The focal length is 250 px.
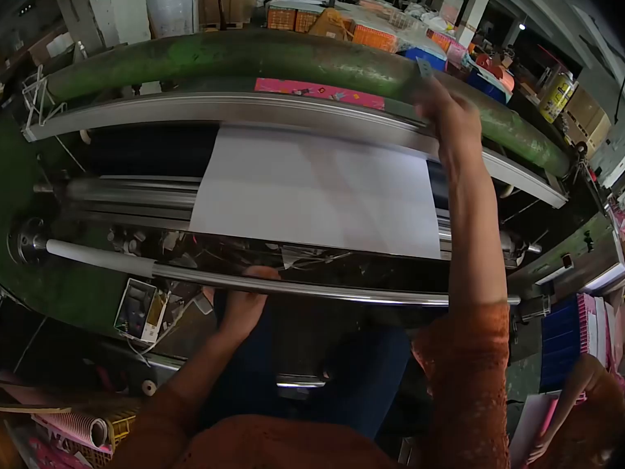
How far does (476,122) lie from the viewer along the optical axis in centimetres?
21.5

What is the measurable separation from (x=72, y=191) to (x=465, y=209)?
74.5 centimetres

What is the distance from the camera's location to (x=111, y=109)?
0.267 metres

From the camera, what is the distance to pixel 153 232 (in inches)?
38.26

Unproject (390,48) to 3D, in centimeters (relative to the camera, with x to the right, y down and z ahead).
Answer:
(116.2, -261.6, 269.4)

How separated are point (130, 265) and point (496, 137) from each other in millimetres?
656

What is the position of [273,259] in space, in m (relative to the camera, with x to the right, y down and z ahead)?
(-0.160, 0.104, 1.022)

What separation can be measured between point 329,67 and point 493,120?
0.286 meters

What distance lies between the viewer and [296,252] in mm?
1060

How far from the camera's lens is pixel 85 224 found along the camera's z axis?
474mm

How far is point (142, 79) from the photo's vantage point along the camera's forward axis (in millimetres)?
266

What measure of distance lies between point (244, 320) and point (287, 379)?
711 millimetres

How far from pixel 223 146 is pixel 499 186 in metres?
0.704

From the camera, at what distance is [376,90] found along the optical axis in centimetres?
30.2

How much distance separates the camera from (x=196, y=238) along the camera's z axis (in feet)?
3.306

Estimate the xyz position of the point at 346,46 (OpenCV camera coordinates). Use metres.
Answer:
(0.052, -0.251, 0.266)

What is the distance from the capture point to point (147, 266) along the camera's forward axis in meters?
0.321
